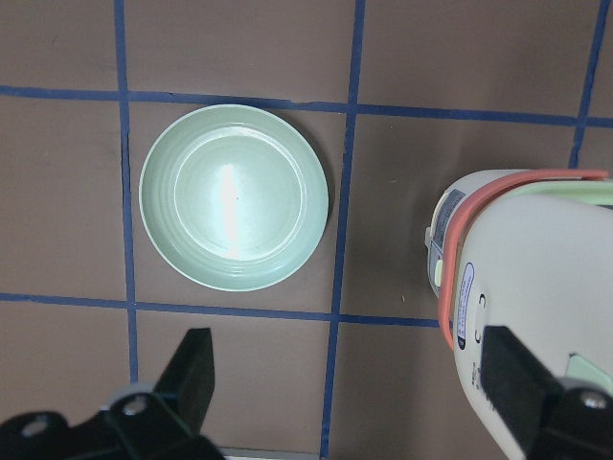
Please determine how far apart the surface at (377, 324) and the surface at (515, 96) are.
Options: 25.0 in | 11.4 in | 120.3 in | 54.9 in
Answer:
11.4 in
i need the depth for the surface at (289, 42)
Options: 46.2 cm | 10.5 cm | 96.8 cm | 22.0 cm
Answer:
46.2 cm
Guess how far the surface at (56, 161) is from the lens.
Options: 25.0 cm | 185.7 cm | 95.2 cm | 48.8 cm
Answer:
48.8 cm
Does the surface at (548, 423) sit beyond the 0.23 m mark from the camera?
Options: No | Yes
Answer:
No
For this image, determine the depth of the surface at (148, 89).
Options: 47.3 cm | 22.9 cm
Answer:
47.3 cm
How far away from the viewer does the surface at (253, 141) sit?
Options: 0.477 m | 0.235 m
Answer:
0.477 m
